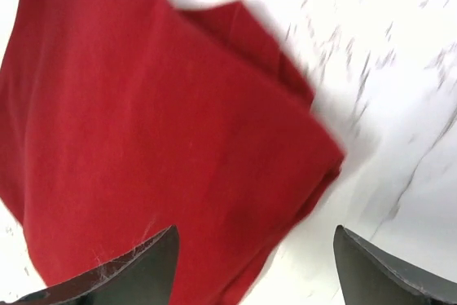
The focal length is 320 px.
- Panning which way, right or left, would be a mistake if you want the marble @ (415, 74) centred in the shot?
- Left
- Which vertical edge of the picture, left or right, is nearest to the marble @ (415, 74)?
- Right
